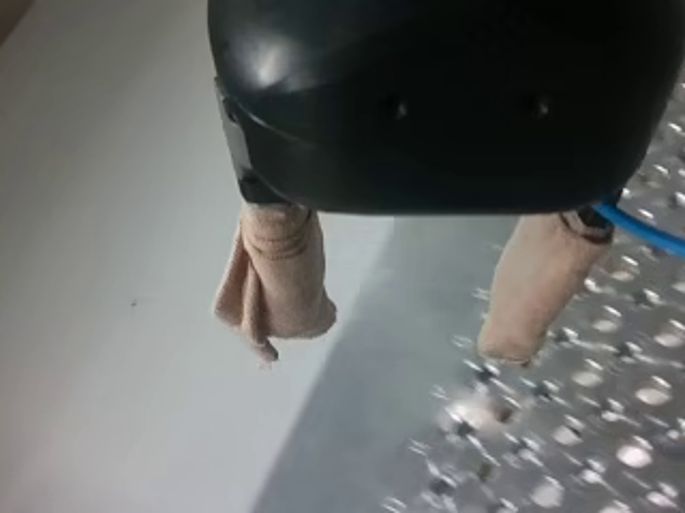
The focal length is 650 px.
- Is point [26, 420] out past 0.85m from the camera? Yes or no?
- Yes
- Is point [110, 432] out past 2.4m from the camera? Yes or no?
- No
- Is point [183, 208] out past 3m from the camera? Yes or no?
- No
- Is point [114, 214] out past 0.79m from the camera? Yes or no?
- Yes
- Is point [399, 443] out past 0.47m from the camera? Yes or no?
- No
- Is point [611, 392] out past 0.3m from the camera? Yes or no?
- No
